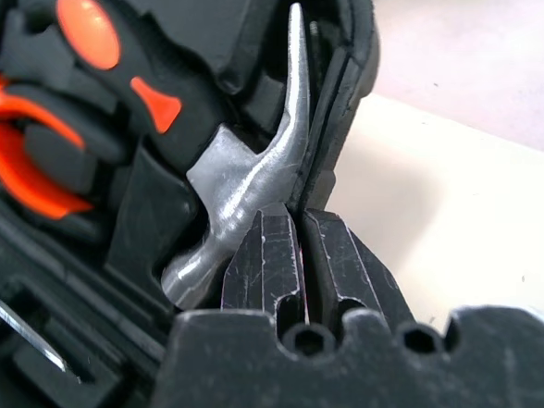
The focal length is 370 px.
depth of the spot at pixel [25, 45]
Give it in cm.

Roughly 15.7cm from the viewpoint.

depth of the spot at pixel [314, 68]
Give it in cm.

Roughly 10.7cm from the viewpoint.

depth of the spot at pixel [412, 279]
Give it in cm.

Roughly 17.4cm from the viewpoint.

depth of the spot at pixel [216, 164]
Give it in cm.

Roughly 12.8cm from the viewpoint.

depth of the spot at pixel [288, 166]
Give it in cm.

Roughly 10.7cm from the viewpoint.

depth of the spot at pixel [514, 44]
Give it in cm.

Roughly 26.6cm from the viewpoint.

